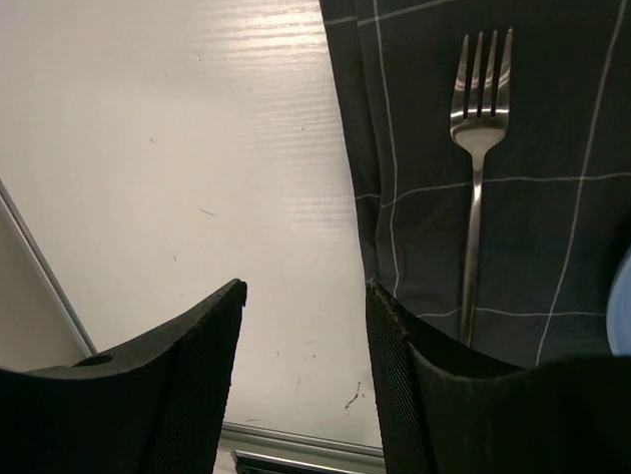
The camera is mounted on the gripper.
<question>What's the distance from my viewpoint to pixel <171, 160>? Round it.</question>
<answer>It's 10 in away.</answer>
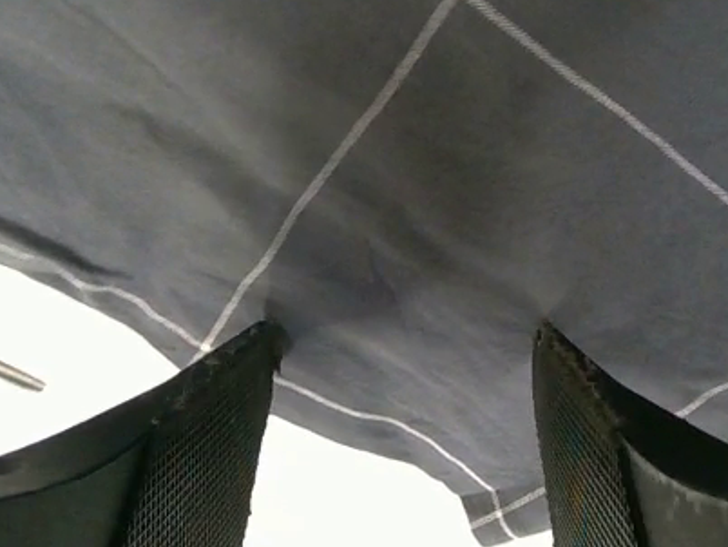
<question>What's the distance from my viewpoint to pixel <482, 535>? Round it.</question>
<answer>It's 8 in away.</answer>
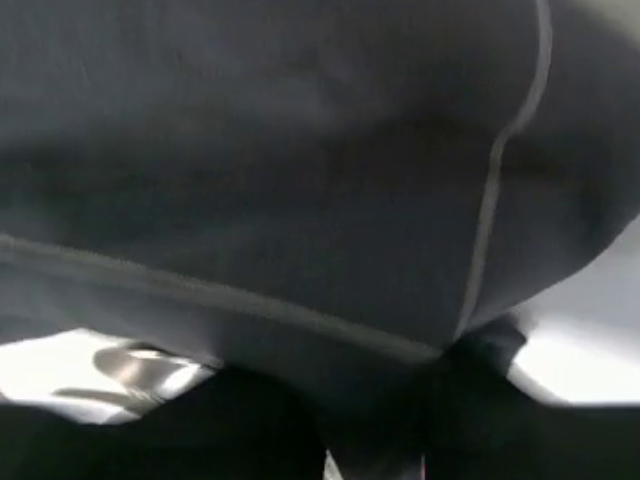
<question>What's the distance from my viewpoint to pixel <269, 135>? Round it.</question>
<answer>It's 4 in away.</answer>
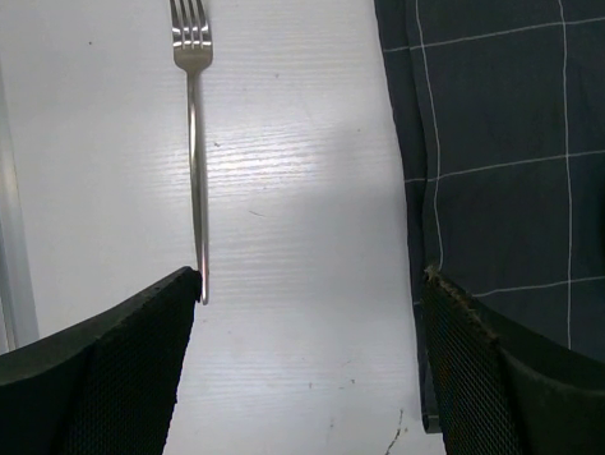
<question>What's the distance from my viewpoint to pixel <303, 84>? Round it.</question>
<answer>It's 14 in away.</answer>
